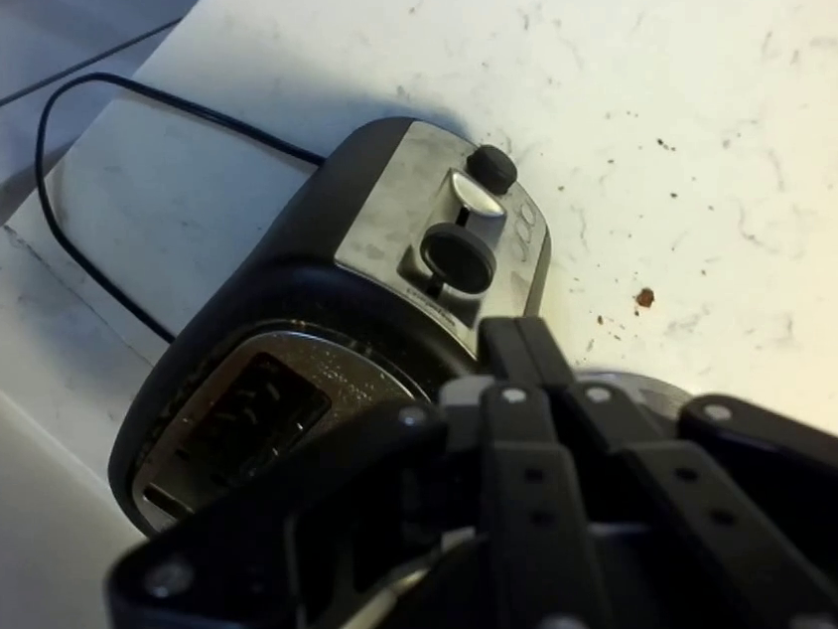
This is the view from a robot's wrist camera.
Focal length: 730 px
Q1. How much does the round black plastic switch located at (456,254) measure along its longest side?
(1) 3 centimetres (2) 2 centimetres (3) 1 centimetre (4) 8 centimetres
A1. (1) 3 centimetres

